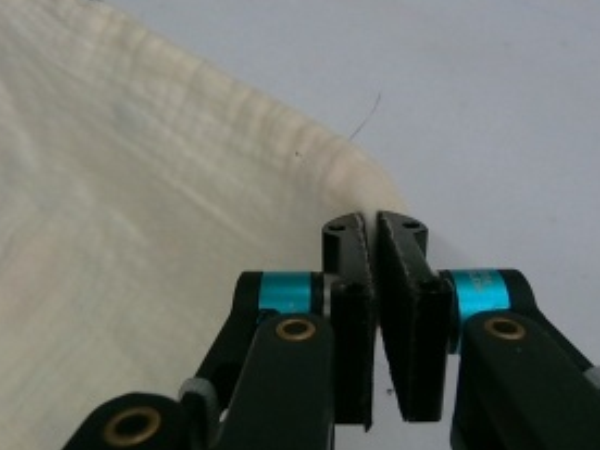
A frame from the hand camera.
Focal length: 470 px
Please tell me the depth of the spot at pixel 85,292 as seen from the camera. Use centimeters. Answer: 18.6
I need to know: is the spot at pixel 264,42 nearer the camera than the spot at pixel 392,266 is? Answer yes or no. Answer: No
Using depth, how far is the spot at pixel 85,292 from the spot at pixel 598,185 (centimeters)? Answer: 19.9
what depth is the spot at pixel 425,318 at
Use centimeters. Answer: 7.7
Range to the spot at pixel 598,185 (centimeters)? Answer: 17.1
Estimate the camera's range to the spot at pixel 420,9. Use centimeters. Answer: 23.3
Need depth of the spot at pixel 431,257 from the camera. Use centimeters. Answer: 17.0
